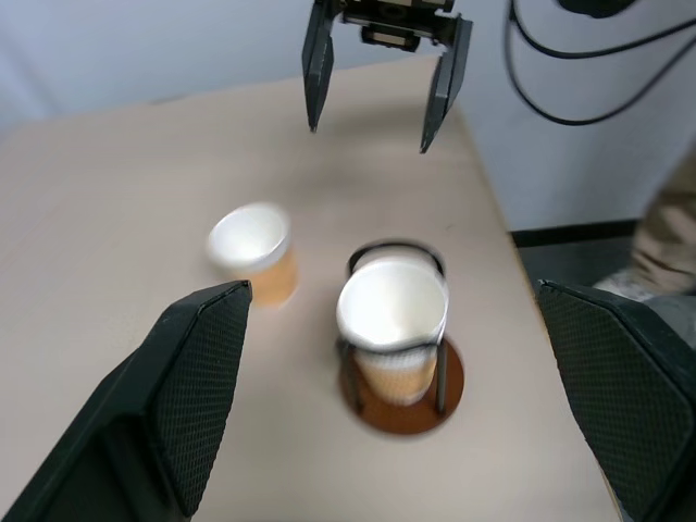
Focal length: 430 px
> Which has the larger distance to the camera, the point at (654,285) or the point at (278,209)?
A) the point at (278,209)
B) the point at (654,285)
B
> Which has more distance from the camera: the point at (32,106) or the point at (358,423)?
A) the point at (32,106)
B) the point at (358,423)
A
> For this image, determine the depth of the point at (156,464).
A) 62mm
B) 42mm
A
> Quick one: depth of the point at (378,447)?
A) 331mm
B) 617mm
A
> what depth is the point at (358,415) at
A) 930mm
B) 343mm
C) 565mm
B
> The point at (358,423) from the point at (278,209), distance?
A) 508mm
B) 951mm
C) 272mm
D) 145mm
C
